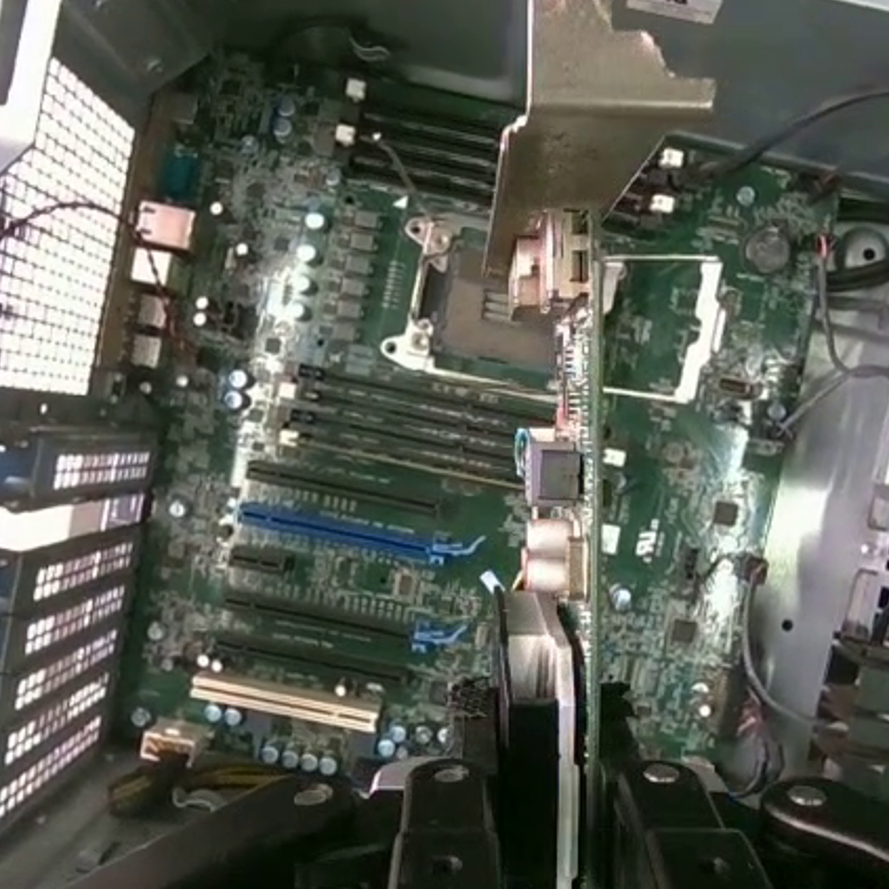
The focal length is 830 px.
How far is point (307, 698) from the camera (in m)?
0.38
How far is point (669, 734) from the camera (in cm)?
39.3
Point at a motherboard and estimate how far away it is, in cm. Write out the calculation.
Pixel: (358, 398)
Endpoints: (143, 392), (768, 514)
Apparent span = sqrt((768 - 143)**2 + (514 - 392)**2) = 637 px
Actual span ~ 29.6 cm
Depth = focal length * actual span / apparent span = 830 * 29.6 / 637 = 38.6 cm
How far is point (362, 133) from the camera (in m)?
0.37
